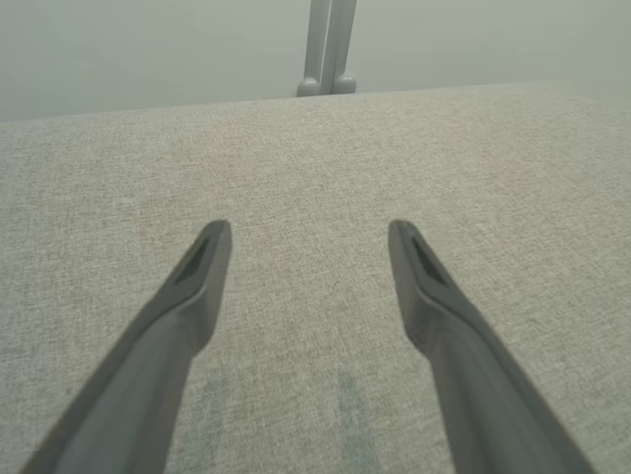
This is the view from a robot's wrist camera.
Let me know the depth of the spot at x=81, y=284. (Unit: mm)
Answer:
163 mm
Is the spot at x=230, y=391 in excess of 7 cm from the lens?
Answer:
yep
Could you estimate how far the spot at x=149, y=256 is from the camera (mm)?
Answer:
178 mm
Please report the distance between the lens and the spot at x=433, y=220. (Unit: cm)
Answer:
21.7 cm
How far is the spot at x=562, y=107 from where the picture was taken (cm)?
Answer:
37.0 cm
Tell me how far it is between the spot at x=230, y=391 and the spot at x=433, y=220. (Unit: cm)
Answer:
13.6 cm
